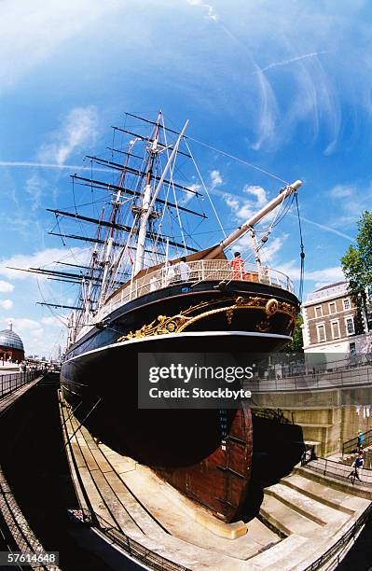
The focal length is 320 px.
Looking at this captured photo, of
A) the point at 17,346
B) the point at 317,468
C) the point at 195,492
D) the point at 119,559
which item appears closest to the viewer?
the point at 119,559

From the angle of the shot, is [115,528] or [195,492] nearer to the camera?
[115,528]

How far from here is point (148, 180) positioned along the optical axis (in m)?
18.1

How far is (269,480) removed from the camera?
1302 centimetres

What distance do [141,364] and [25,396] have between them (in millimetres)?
7756

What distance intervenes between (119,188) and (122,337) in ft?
50.5

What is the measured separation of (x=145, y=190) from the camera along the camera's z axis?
57.6 feet

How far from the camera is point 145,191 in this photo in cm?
1745

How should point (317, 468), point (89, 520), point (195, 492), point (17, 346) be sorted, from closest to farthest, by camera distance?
1. point (89, 520)
2. point (195, 492)
3. point (317, 468)
4. point (17, 346)

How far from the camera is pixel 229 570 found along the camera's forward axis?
7.12m

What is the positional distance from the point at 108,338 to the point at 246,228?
21.3 ft

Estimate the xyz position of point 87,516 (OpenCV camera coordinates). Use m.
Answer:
(-2.71, 6.32, 8.69)

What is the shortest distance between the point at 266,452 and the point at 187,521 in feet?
25.0

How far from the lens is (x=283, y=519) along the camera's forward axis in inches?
385

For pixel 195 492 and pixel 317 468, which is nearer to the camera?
pixel 195 492

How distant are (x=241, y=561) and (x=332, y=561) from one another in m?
2.07

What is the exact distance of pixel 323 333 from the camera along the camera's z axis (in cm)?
3494

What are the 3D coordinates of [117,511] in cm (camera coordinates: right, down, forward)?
(-204, 679, 952)

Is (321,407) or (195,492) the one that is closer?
(195,492)

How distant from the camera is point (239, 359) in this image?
9820 millimetres

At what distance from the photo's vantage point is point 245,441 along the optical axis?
29.6 ft

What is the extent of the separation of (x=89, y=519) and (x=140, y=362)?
4.34 m

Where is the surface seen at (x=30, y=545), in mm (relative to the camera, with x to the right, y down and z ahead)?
(-2182, 3638, 4441)
